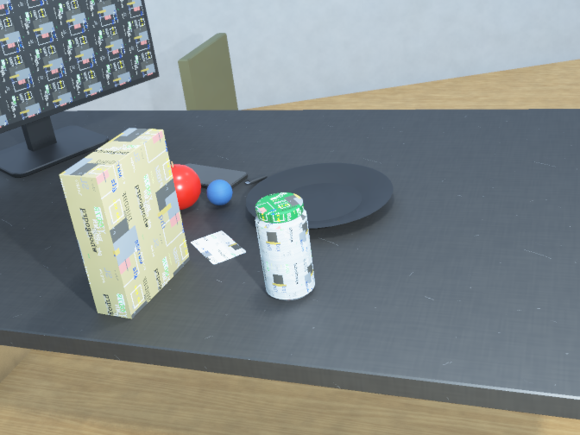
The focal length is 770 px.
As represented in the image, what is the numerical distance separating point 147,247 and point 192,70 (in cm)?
147.6

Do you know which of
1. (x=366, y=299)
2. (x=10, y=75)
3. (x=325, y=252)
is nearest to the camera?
(x=366, y=299)

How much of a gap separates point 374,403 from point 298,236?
43.52 inches

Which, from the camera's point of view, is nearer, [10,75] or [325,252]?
[325,252]

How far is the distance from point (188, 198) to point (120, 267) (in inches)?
11.66

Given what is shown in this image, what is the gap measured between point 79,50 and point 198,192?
1.741 feet

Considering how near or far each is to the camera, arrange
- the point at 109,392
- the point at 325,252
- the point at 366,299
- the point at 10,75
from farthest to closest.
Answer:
the point at 109,392, the point at 10,75, the point at 325,252, the point at 366,299

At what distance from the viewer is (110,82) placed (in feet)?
5.409

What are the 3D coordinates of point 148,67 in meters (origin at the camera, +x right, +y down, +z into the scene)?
(-0.316, -0.335, 1.706)

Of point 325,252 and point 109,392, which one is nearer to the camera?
point 325,252

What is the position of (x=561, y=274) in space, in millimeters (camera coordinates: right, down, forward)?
(341, 72, 971)

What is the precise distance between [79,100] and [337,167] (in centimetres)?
62.7

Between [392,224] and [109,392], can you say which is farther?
[109,392]

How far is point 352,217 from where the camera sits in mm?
1140

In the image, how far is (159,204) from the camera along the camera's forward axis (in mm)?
1028

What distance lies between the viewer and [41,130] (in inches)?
62.07

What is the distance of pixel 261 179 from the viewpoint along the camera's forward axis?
1332mm

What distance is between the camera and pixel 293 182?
1.290 metres

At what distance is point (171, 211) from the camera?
3.468 feet

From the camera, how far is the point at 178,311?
3.274 ft

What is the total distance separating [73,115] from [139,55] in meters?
0.241

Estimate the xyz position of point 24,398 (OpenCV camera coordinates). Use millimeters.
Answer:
(-739, 504, 2116)

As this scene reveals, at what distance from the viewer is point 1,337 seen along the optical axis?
1.017 m
